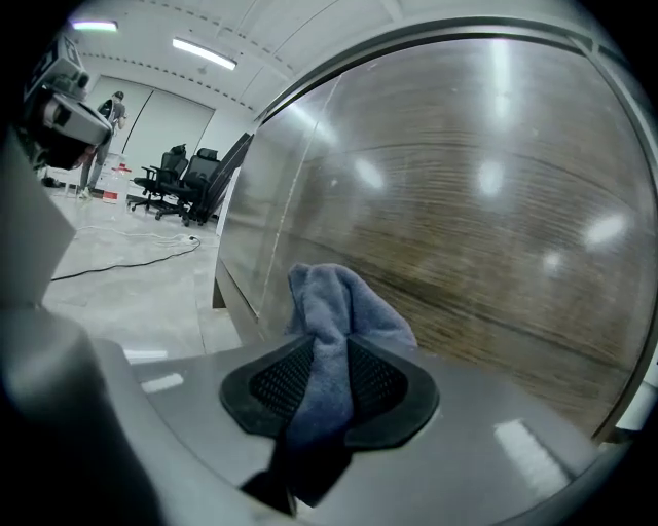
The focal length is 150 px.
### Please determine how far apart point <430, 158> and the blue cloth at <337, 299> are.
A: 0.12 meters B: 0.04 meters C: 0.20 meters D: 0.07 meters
A: 0.12 meters

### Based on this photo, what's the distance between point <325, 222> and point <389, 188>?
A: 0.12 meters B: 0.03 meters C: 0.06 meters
C: 0.06 meters

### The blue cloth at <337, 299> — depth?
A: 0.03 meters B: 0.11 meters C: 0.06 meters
B: 0.11 meters

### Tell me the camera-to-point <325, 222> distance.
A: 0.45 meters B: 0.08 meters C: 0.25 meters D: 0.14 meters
D: 0.14 meters

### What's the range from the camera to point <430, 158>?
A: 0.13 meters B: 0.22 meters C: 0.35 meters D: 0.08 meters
D: 0.08 meters

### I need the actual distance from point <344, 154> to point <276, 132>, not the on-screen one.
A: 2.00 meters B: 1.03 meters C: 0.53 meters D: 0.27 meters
D: 0.27 meters

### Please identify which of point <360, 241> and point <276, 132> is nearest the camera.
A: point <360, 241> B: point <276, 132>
A: point <360, 241>

